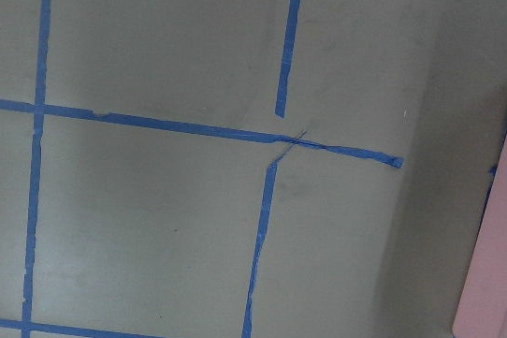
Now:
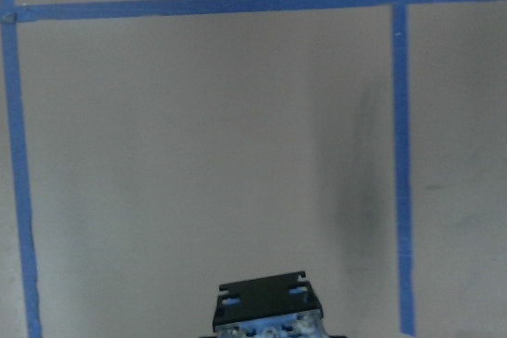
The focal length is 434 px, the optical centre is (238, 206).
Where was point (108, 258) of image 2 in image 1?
[96, 30]
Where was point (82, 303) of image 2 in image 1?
[75, 57]
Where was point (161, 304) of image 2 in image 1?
[126, 67]
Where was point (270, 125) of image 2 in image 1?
out of view
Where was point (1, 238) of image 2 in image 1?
[28, 3]
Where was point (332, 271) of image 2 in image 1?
[238, 65]
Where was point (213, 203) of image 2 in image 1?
[169, 5]
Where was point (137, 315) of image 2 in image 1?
[110, 71]
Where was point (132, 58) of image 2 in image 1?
out of view
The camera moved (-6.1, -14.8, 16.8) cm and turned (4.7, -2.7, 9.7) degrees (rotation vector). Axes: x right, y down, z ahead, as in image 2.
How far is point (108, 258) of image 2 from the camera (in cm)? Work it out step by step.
Same point in image 1: (96, 30)
Lens distortion: small
Corrected for the turn = (96, 30) rotated by (-4.7, 2.7, -9.7) degrees = (98, 96)
Parallax in y = 96 − 258 = -162 px
Pixels from centre = 96 − 206 = -110 px
Depth = (focal length × move down − pixels from centre × move ahead) ÷ parallax = (434 × (-14.8) − (-110) × 16.8) ÷ (-162) = (-6423.2 − (-1848)) ÷ (-162) = -4575.2 ÷ (-162) = 28.2 cm
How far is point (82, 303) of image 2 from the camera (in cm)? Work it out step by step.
Same point in image 1: (75, 57)
Lens distortion: small
Corrected for the turn = (75, 57) rotated by (-4.7, 2.7, -9.7) degrees = (82, 124)
Parallax in y = 124 − 303 = -179 px
Pixels from centre = 124 − 206 = -82 px
Depth = (focal length × move down − pixels from centre × move ahead) ÷ parallax = (434 × (-14.8) − (-82) × 16.8) ÷ (-179) = (-6423.2 − (-1377.6)) ÷ (-179) = -5045.6 ÷ (-179) = 28.2 cm
